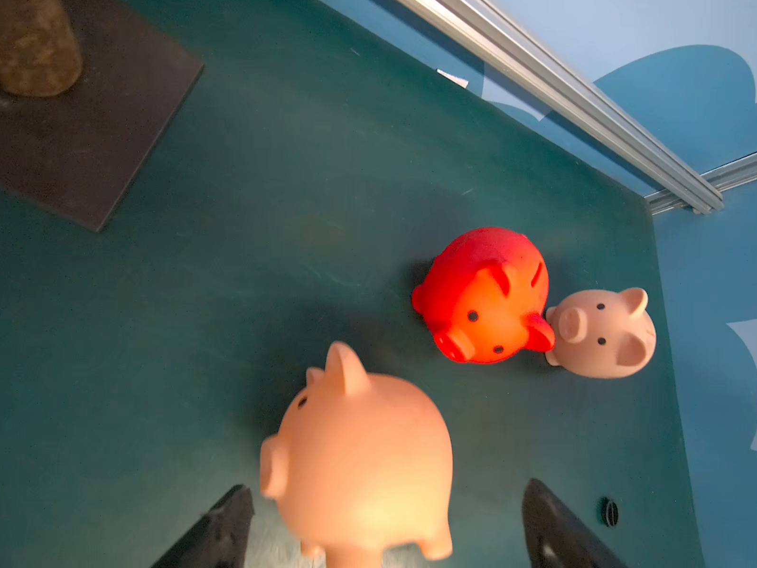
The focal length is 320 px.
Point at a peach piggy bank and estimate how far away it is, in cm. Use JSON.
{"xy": [358, 454], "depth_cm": 16.9}
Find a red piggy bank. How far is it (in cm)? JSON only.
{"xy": [481, 293], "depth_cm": 24.3}
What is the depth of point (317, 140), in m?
0.281
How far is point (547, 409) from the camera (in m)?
0.395
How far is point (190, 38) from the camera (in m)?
0.238
